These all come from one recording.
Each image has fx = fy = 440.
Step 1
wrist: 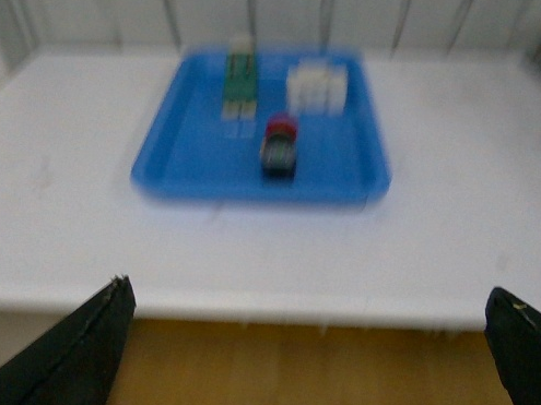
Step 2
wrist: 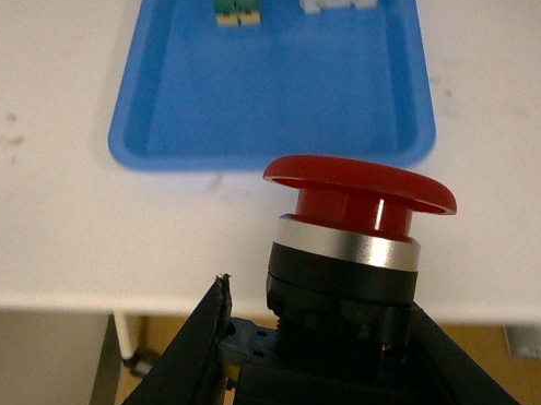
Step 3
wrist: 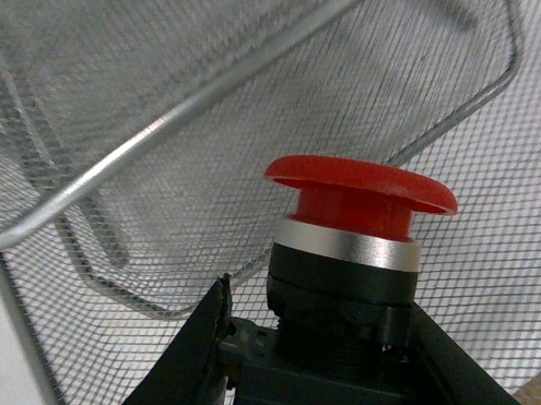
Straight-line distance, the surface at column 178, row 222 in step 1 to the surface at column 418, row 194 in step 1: 0.252 metres.
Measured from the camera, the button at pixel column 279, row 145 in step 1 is 0.469 metres away.
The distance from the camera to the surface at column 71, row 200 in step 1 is 0.464 metres.
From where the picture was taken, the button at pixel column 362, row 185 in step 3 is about 0.074 metres away.
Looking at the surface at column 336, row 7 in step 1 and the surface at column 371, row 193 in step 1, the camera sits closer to the surface at column 371, row 193 in step 1.
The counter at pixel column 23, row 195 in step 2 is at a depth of 0.382 metres.
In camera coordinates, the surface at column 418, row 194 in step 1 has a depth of 0.466 metres.
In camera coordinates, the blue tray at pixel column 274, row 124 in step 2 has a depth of 0.388 metres.
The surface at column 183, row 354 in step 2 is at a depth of 0.076 metres.
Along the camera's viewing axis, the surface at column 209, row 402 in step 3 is 0.075 metres out.
